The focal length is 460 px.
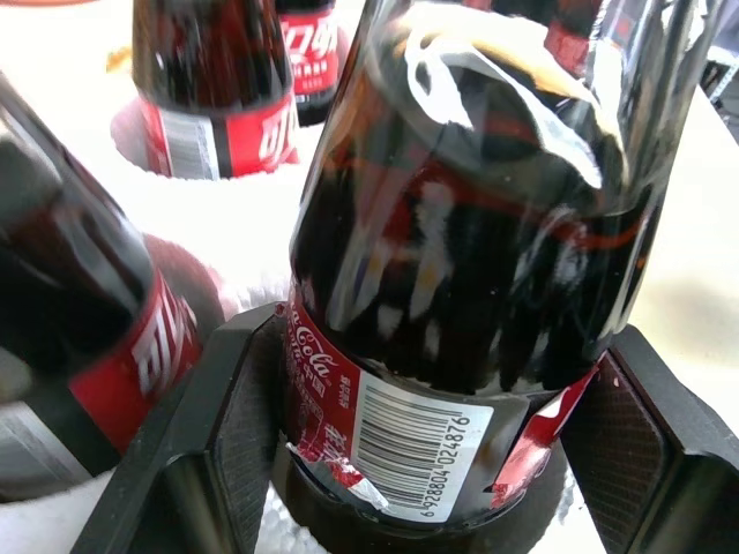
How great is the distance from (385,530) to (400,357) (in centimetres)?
3.6

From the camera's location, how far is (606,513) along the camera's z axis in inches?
2.75

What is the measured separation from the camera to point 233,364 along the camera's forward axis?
0.234ft

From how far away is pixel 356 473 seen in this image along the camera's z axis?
0.070m

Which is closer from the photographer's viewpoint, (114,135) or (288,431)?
(288,431)

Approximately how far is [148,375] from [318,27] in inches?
6.65

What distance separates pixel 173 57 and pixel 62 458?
106mm

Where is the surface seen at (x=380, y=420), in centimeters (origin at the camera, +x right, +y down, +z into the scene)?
(0.1, 1.9, 6.2)

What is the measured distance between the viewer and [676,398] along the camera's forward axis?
6.2 cm

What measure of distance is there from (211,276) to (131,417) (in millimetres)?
43

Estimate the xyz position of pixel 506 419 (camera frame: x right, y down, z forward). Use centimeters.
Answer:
(1.8, 1.9, 6.0)

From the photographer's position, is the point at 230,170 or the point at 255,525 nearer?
the point at 255,525

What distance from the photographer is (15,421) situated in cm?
7.7

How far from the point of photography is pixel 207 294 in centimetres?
11.5

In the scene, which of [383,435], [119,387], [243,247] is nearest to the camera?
[383,435]

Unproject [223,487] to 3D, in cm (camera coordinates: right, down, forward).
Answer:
(-2.0, 2.8, 6.1)

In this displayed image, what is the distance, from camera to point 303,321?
6.6 centimetres

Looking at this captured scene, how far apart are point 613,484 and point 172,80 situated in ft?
0.470

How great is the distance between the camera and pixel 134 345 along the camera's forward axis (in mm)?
83

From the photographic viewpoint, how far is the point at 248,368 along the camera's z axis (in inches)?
2.82

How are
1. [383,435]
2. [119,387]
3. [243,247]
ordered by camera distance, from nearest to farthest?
[383,435], [119,387], [243,247]

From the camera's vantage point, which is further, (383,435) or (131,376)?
(131,376)
